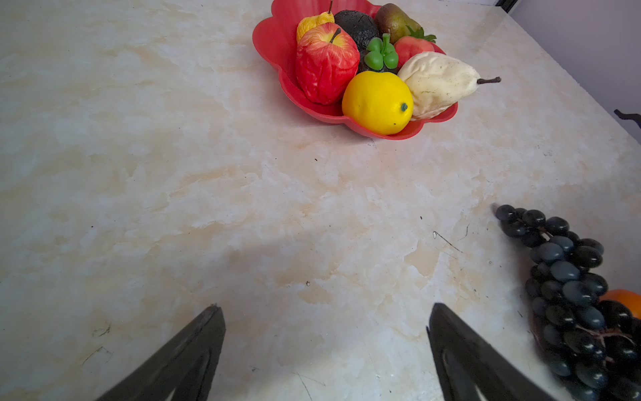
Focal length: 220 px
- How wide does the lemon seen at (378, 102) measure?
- Just about 3 inches.
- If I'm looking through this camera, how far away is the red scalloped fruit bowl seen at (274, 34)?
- Depth: 10 inches.
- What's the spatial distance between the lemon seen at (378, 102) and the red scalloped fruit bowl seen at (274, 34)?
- Around 6 inches, point to point.
